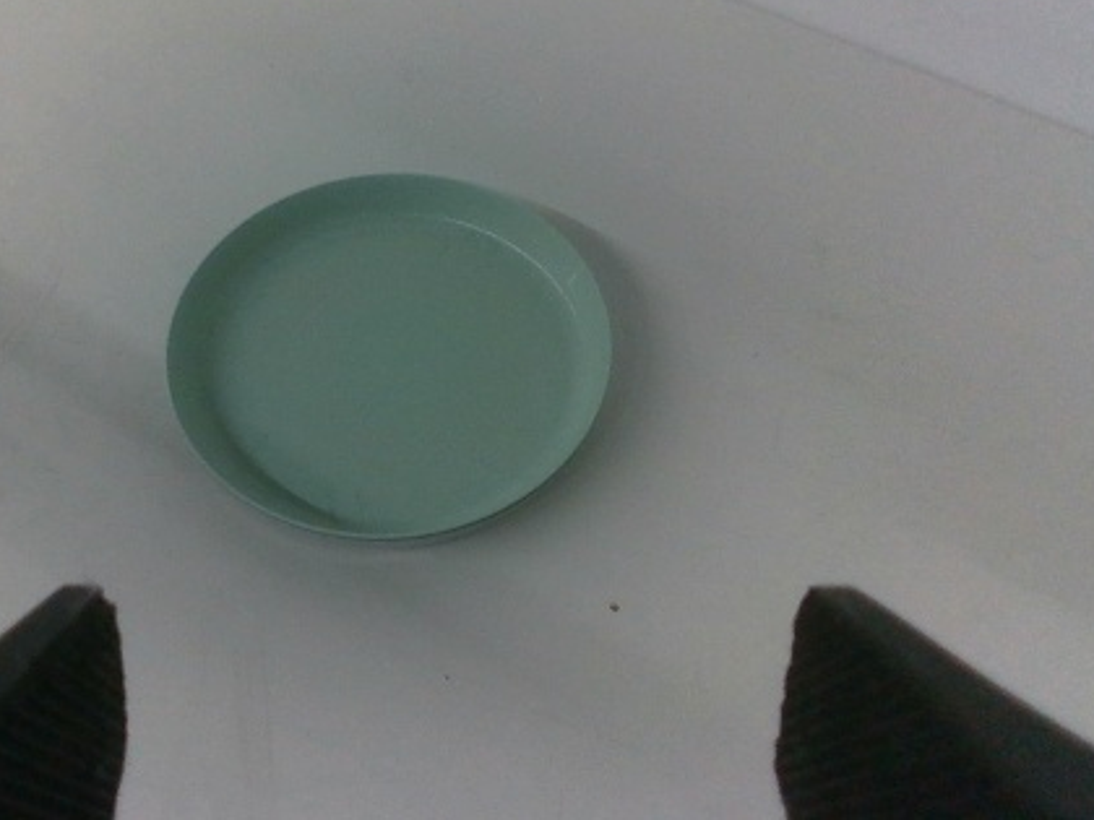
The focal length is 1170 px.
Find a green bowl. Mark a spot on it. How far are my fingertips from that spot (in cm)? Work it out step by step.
Where the fingertips would meet: at (448, 674), depth ≈ 11.9 cm
Green bowl: at (389, 339), depth ≈ 51.2 cm
Ahead = object depth - fingertip depth = 51.2 - 11.9 = 39.3 cm
Right of the fingertips ≈ -0.1 cm
Down from the fingertips ≈ -4.0 cm
Total distance = sqrt(ahead^2 + right^2 + down^2) = sqrt(39.3^2 + (-0.1)^2 + (-4.0)^2) = 39.5 cm
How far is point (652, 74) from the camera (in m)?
0.608
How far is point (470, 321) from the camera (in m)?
0.515
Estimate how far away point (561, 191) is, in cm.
56.3
